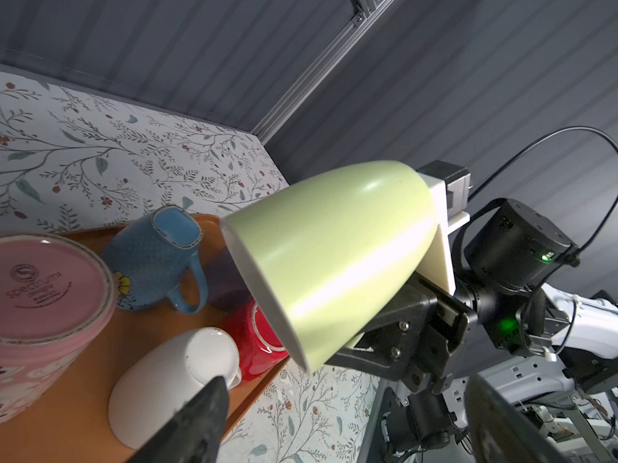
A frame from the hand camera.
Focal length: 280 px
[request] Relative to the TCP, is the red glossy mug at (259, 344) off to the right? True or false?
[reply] false
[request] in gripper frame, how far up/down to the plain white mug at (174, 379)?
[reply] 114mm down
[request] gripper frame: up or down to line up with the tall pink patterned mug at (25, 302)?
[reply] down
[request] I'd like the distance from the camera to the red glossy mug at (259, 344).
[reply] approximately 322mm
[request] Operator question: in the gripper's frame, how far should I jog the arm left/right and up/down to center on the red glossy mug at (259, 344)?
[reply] 98mm left, then 166mm down
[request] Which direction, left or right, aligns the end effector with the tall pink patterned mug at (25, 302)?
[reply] left
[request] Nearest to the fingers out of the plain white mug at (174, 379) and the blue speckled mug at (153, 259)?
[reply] the plain white mug
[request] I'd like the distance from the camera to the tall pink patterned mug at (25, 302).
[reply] approximately 165mm
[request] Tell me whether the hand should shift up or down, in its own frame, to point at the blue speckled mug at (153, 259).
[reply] down
